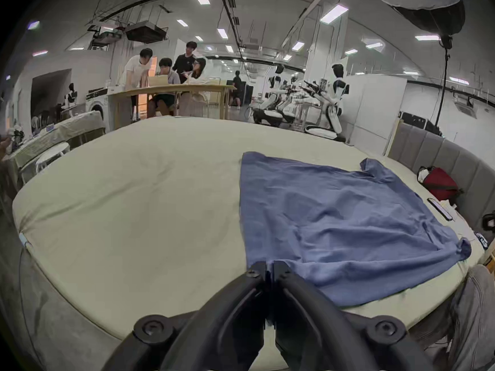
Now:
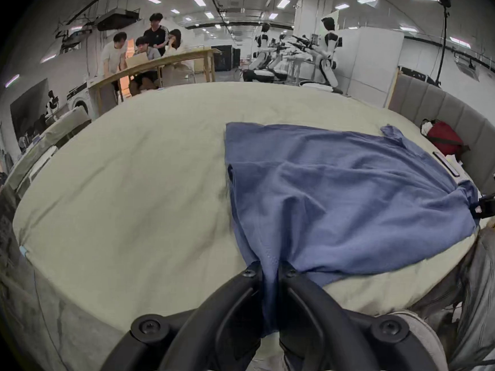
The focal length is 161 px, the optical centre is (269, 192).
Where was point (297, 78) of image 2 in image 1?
[304, 121]
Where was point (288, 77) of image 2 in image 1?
[295, 120]
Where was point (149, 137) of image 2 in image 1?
[169, 168]
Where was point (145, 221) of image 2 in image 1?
[169, 250]
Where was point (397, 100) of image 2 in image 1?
[397, 148]
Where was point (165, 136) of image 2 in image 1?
[185, 171]
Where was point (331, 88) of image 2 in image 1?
[335, 134]
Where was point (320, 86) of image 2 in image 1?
[325, 131]
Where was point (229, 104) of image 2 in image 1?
[243, 148]
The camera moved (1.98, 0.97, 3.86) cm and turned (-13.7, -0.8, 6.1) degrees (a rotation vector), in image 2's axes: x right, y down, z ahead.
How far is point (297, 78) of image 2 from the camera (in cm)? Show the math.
Match in image 1: (304, 121)
Lens distortion: too large to triangulate
Depth by eye ≈ 363.3 cm
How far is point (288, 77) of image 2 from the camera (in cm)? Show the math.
Match in image 1: (295, 120)
Lens distortion: too large to triangulate
Depth by eye ≈ 391.5 cm
